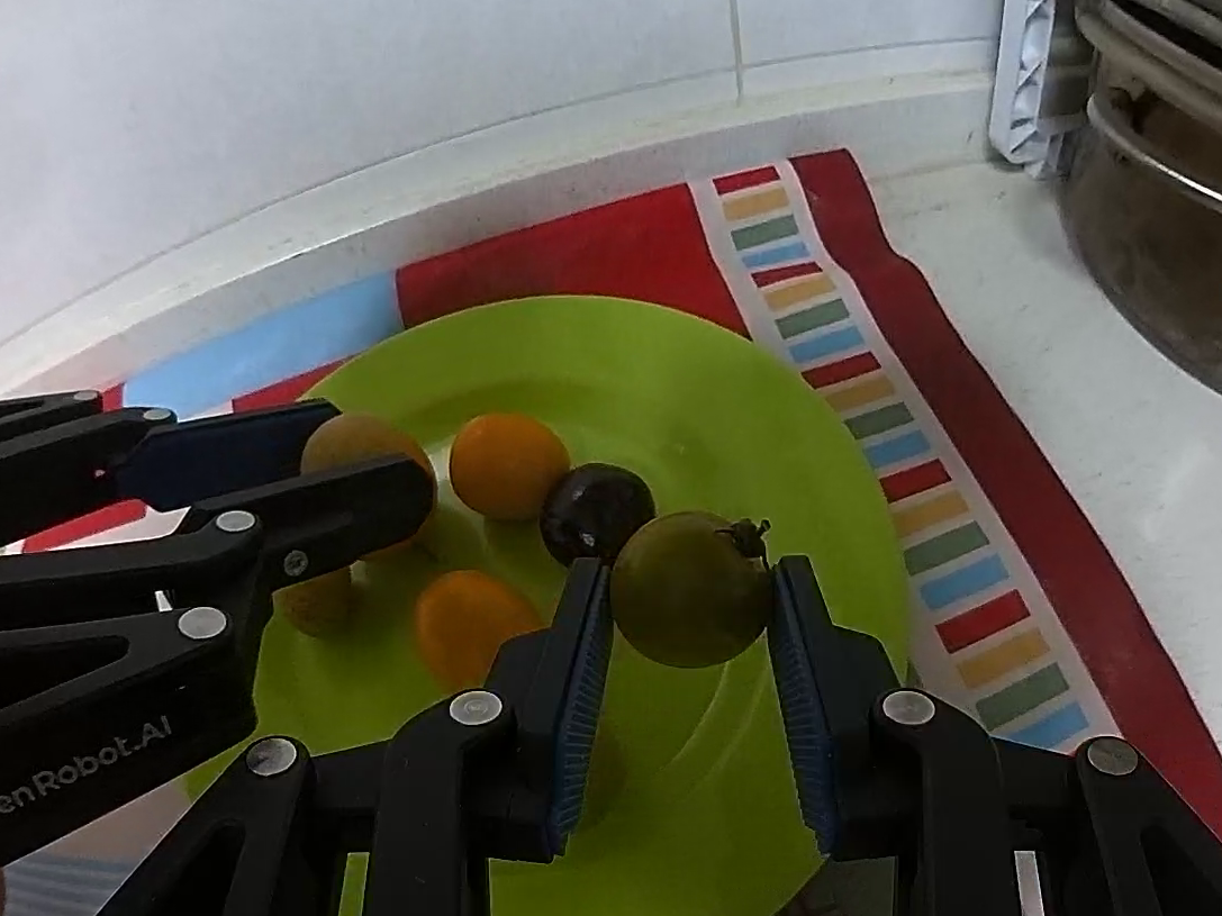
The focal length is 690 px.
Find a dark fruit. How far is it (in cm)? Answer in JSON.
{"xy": [595, 508], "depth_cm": 17.3}
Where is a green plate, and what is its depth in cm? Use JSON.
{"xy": [681, 858], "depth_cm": 12.6}
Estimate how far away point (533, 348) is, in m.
0.231
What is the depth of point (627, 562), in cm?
10.9
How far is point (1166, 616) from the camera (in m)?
0.157
